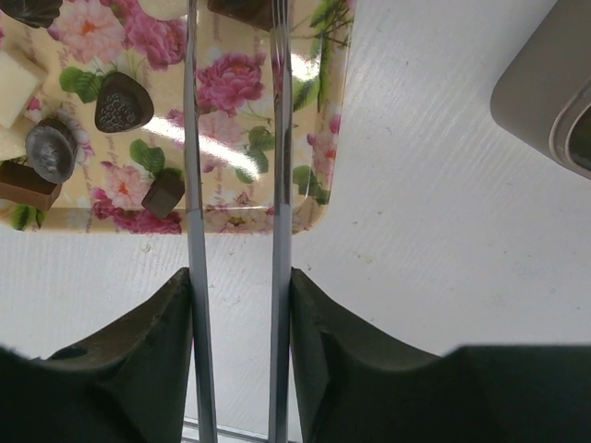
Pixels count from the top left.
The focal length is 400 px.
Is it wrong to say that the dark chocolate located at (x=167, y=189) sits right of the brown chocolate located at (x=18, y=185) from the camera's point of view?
no
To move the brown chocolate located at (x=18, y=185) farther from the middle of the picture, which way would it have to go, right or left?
left
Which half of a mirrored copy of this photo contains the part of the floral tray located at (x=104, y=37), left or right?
right
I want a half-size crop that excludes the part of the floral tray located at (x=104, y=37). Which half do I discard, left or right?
left
